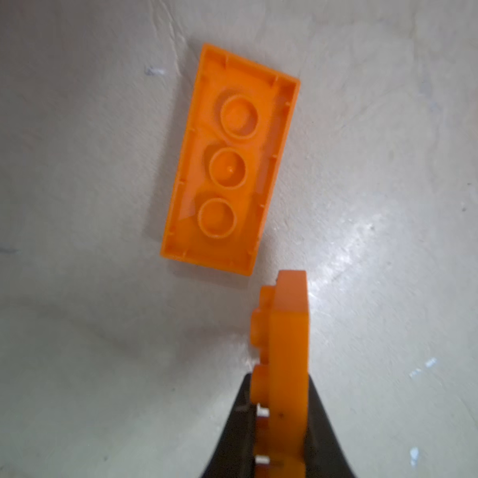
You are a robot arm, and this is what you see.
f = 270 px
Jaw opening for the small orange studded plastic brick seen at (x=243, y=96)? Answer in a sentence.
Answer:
Edge to edge, the small orange studded plastic brick seen at (x=243, y=96) spans 1.2 inches.
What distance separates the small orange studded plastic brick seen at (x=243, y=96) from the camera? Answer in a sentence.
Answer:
The small orange studded plastic brick seen at (x=243, y=96) appears at a camera distance of 3.4 inches.
